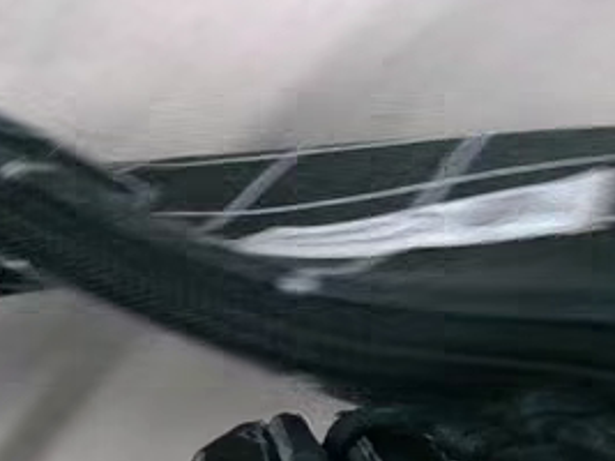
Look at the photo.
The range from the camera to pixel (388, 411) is 87 mm.
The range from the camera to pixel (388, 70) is 231 mm.
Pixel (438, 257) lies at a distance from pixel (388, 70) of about 135 mm.
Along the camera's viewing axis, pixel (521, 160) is 140 mm out.
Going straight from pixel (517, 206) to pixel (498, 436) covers 43 mm.
